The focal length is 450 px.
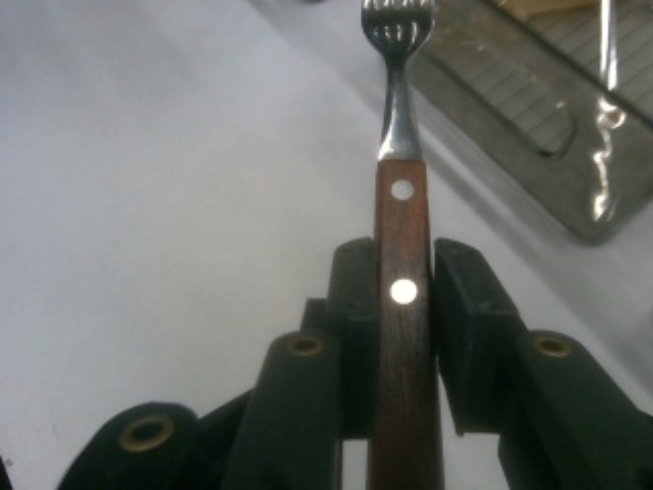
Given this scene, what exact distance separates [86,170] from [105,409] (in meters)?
0.121

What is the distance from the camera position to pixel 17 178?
0.244 metres

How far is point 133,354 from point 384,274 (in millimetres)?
152

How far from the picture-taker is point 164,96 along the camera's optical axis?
0.823 ft

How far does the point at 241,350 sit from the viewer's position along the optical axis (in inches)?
7.54

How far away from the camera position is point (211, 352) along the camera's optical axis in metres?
0.193

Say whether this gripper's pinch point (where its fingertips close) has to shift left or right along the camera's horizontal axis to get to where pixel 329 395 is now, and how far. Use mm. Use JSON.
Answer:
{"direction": "left", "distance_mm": 18}

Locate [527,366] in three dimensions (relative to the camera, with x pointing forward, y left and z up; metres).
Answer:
(0.062, -0.029, -0.018)

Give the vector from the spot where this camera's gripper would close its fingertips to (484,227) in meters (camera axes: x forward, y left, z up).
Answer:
(0.083, -0.053, 0.014)

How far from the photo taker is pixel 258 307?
19.7 cm

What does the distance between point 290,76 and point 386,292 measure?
0.190 m

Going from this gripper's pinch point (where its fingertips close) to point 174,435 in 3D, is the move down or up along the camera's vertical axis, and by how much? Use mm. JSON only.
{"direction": "down", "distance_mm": 18}

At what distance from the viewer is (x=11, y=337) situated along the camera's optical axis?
0.210m

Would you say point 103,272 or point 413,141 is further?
point 103,272

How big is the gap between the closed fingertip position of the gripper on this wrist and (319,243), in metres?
0.096

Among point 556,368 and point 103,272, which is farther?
point 103,272

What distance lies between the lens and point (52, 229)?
229 millimetres

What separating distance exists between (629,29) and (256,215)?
0.218 metres

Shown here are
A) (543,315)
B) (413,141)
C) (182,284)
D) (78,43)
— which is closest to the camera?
(413,141)

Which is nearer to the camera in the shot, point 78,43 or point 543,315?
point 543,315

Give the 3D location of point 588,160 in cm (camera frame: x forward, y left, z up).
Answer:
(14.8, -9.2, 3.0)

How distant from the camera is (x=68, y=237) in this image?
226mm

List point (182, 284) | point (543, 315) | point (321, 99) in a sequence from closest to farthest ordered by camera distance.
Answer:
point (543, 315) → point (182, 284) → point (321, 99)

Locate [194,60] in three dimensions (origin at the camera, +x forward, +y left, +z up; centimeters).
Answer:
(25.8, 7.4, 10.5)

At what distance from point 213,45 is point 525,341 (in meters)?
0.251

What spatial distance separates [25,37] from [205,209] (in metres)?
0.176

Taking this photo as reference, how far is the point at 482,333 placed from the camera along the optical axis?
0.069 metres
